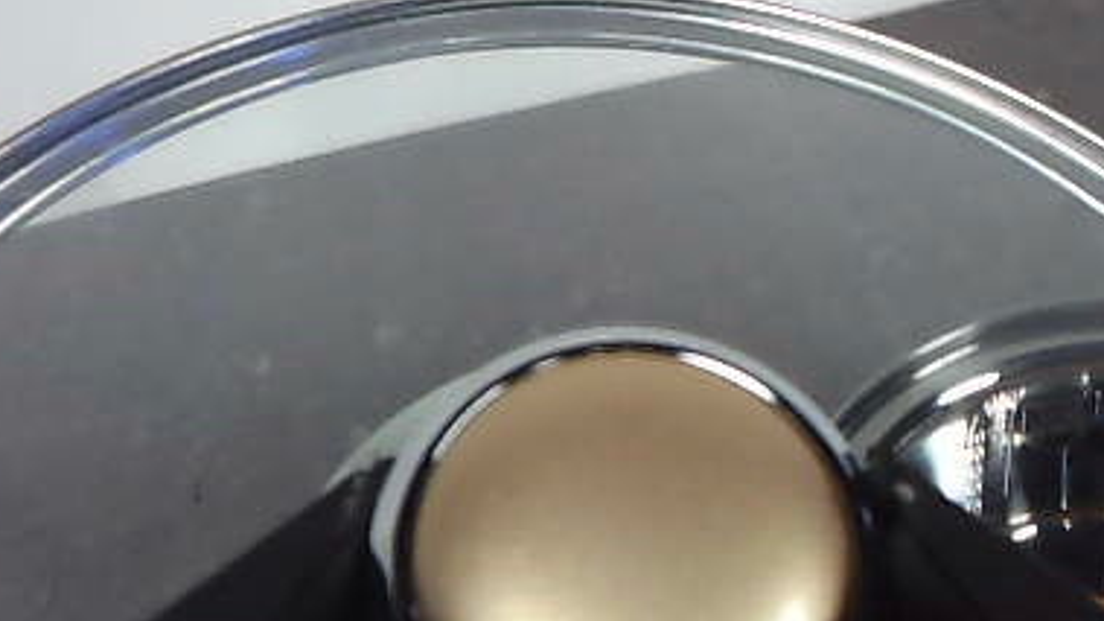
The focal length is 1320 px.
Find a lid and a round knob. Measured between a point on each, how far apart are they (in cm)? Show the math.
Lid: at (525, 453), depth ≈ 10.5 cm
Round knob: at (636, 546), depth ≈ 10.0 cm
Gap in the image plane ≈ 1.1 cm
Depth gap = 10.5 - 10.0 = 0.5 cm
Distance = sqrt(gap in the image plane^2 + depth gap^2) = sqrt(1.1^2 + 0.5^2) = 1.2 cm
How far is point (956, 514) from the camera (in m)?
0.131
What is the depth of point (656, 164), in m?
0.802
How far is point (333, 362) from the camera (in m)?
0.696
